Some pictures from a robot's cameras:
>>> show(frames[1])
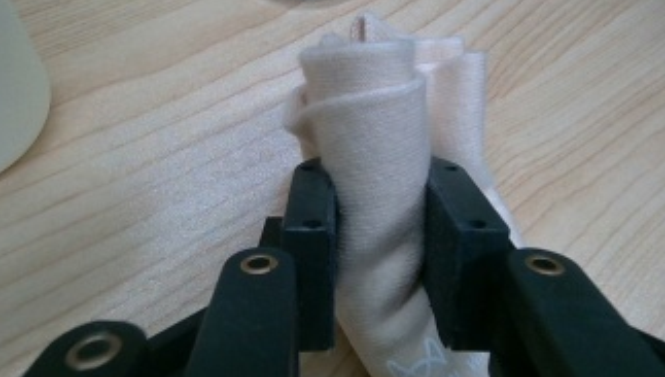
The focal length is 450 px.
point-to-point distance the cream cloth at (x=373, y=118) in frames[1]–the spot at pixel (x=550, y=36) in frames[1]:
13 cm
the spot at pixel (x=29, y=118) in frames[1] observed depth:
11 cm
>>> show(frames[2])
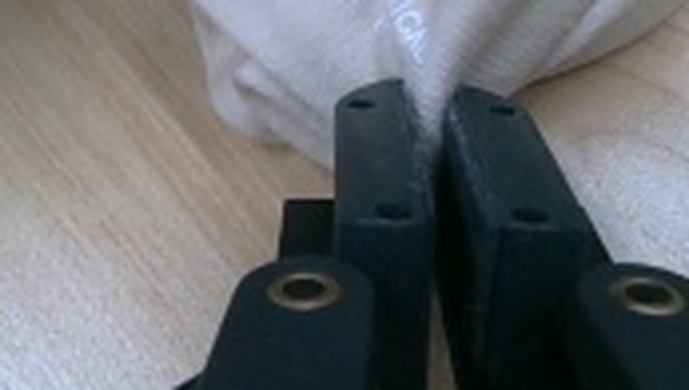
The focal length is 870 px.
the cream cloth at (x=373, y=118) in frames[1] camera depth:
8 cm
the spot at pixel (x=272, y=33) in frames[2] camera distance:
10 cm
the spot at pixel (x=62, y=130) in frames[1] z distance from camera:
12 cm
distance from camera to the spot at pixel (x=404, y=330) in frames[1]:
9 cm
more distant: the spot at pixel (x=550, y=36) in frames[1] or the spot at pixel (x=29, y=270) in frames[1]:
The spot at pixel (x=550, y=36) in frames[1]
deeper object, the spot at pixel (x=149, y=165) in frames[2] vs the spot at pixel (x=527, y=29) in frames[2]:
The spot at pixel (x=149, y=165) in frames[2]
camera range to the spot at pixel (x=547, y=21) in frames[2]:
9 cm
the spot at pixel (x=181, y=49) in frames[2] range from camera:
13 cm
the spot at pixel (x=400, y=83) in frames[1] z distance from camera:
8 cm
